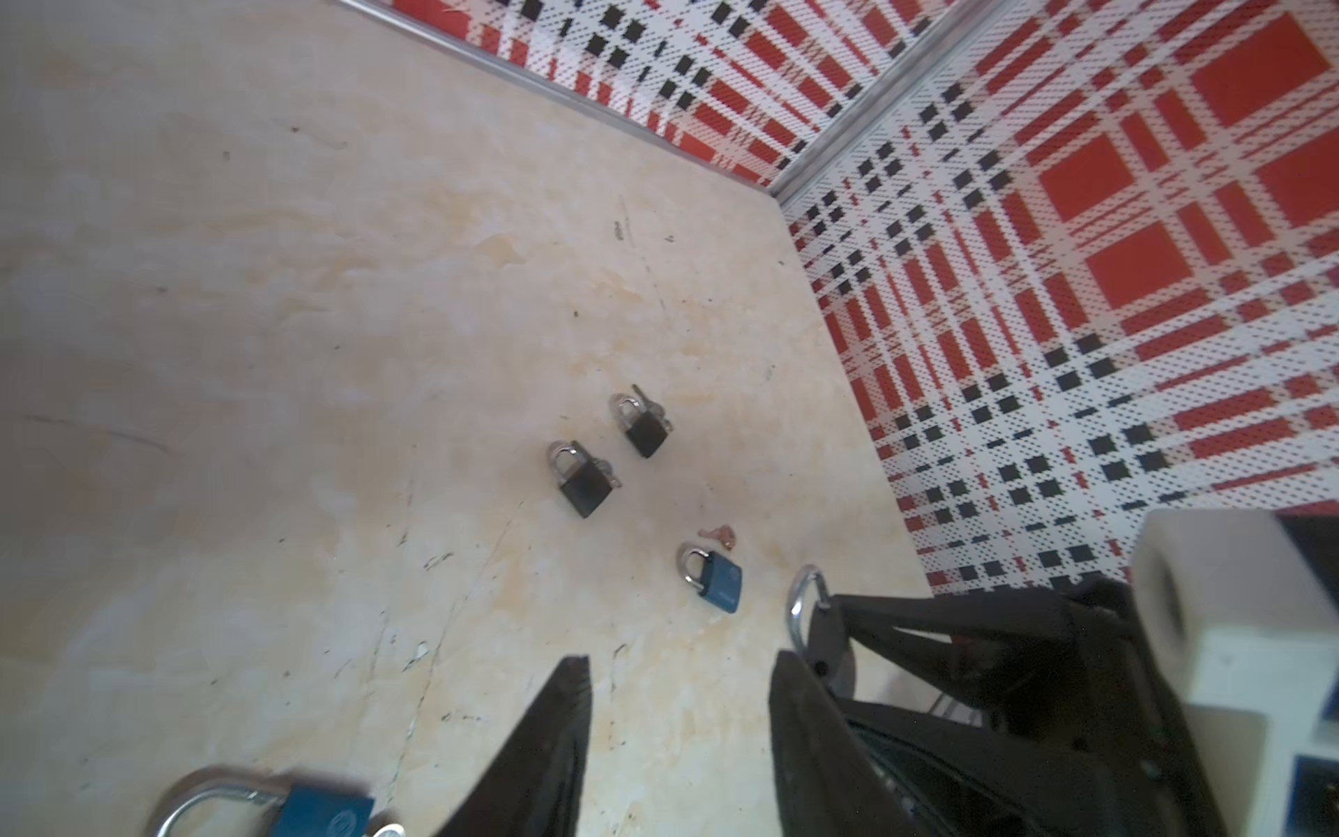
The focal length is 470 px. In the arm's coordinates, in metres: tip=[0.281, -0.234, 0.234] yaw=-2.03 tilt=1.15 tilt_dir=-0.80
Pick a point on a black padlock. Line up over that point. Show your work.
Black padlock: pixel (588, 480)
Spot straight below the gripper: (411, 722)
Gap right in the picture: about 0.078 m
Gap up in the picture: about 0.142 m
Picture right, in the arm's axes = (cos(yaw), sin(yaw)) = (cos(-2.03), sin(-2.03)) = (-0.443, -0.896)
Picture up, in the arm's axes = (-sin(yaw), cos(yaw)) = (0.896, -0.443)
Move = gap right * picture right + gap up * picture up = 0.078 * (-0.443, -0.896) + 0.142 * (0.896, -0.443) = (0.093, -0.133) m
New position = tip + move = (0.281, -0.234) + (0.093, -0.133) = (0.374, -0.367) m
Distance to move = sqrt(0.093^2 + (-0.133)^2) = 0.162 m
Lined up already (within 0.02 m)? 0.162 >= 0.02, so no
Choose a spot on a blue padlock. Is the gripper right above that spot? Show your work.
Blue padlock: pixel (718, 585)
Spot straight below the gripper: (411, 722)
Gap right in the picture: about 0.204 m
Gap up in the picture: about 0.090 m
Picture right, in the arm's axes = (cos(yaw), sin(yaw)) = (cos(-2.03), sin(-2.03)) = (-0.443, -0.896)
Picture up, in the arm's axes = (-sin(yaw), cos(yaw)) = (0.896, -0.443)
Move = gap right * picture right + gap up * picture up = 0.204 * (-0.443, -0.896) + 0.090 * (0.896, -0.443) = (-0.010, -0.223) m
New position = tip + move = (0.281, -0.234) + (-0.010, -0.223) = (0.271, -0.457) m
Distance to move = sqrt((-0.010)^2 + (-0.223)^2) = 0.223 m
Lined up (within 0.02 m)? 0.223 >= 0.02, so no
